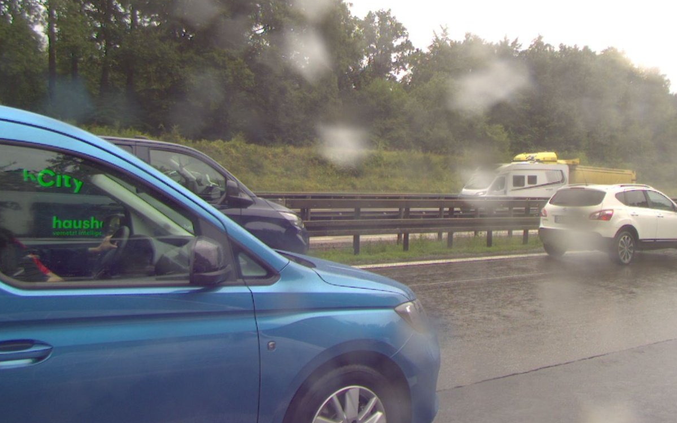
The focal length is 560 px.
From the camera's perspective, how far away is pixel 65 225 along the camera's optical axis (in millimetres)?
2048

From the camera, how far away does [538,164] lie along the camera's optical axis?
32.1 meters

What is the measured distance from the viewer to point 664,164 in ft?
249

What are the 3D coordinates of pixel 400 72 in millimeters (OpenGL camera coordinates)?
(8019, 17301, -71067)

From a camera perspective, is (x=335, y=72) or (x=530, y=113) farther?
(x=530, y=113)

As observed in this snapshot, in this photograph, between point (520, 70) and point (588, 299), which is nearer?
point (588, 299)

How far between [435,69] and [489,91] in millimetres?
11324

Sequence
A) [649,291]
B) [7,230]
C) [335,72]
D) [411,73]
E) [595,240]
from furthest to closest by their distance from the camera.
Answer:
[411,73] > [335,72] > [649,291] > [595,240] > [7,230]

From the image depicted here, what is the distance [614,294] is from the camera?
1120cm

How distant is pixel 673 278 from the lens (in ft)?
40.9

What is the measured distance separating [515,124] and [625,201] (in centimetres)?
6482

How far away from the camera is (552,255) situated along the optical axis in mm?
11711

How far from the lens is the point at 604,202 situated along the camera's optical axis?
1127 centimetres

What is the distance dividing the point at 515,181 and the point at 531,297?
20.5 metres

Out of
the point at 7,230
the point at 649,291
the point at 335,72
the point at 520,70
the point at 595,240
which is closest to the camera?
the point at 7,230

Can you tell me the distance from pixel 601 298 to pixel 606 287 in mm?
347

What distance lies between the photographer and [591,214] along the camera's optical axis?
437 inches

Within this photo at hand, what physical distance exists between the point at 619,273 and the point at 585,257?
0.84m

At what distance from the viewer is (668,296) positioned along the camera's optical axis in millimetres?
12342

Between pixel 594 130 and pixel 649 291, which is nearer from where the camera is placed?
pixel 649 291

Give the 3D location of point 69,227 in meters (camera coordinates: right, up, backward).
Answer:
(-1.00, -0.06, -2.05)

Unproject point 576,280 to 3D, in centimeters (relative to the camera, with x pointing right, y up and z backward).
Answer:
(475, -131, -1130)

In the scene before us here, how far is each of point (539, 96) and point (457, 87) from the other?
59.4 feet
